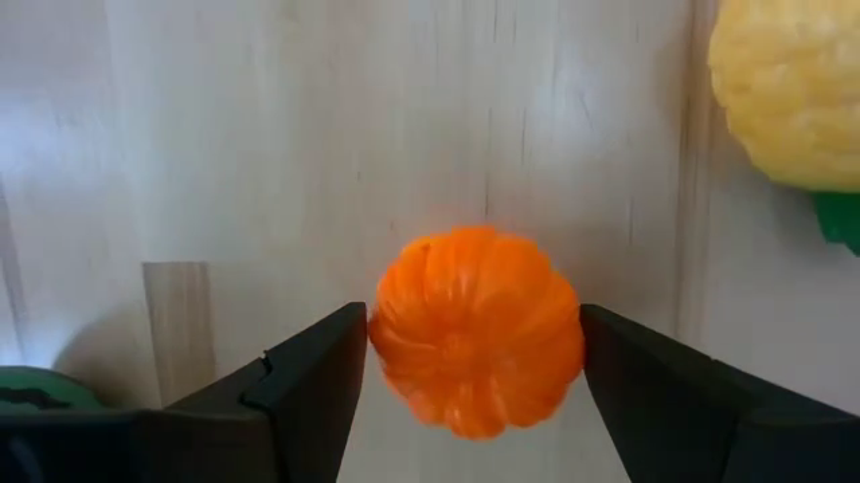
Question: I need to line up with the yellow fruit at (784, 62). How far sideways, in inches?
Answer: Right by 2.4 in.

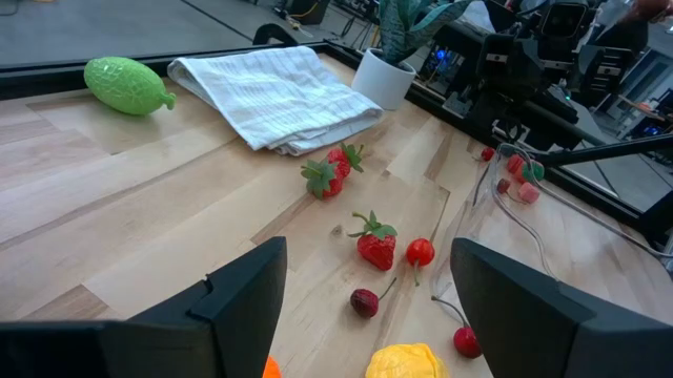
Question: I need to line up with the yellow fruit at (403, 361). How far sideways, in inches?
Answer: Right by 1.0 in.

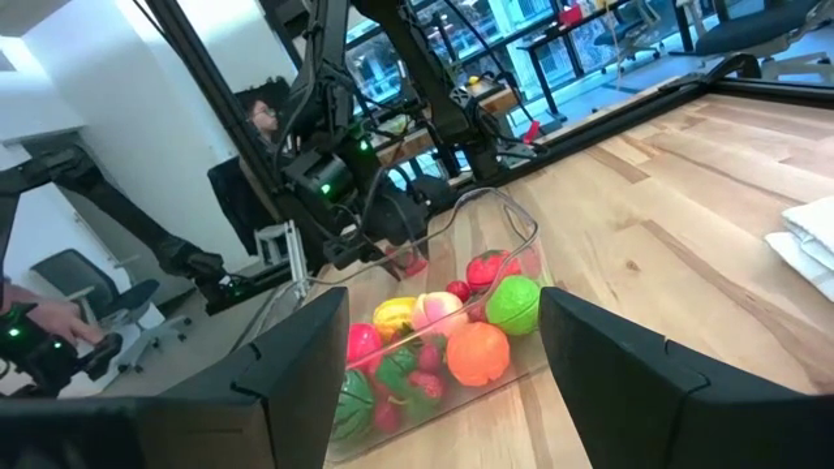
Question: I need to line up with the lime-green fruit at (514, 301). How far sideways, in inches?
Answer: Right by 2.4 in.

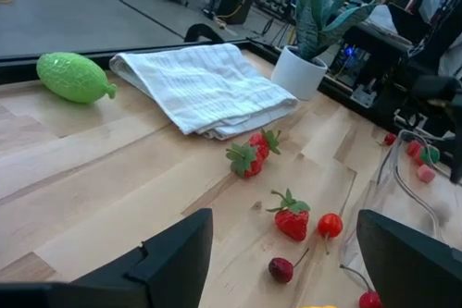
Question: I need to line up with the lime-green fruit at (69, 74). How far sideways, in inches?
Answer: Left by 7.7 in.

